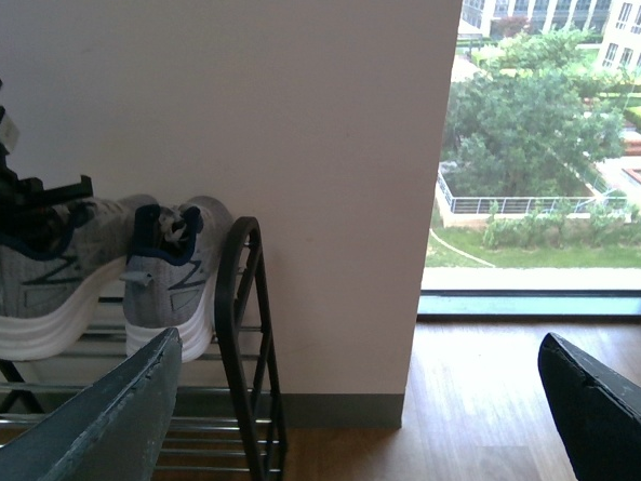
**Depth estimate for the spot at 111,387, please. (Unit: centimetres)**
8 cm

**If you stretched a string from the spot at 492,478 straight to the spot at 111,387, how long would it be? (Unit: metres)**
0.94 m

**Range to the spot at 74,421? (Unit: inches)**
3 in

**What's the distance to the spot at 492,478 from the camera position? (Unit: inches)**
32 in

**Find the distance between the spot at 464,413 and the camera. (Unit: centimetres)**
94 cm

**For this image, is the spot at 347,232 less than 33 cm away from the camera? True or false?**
False

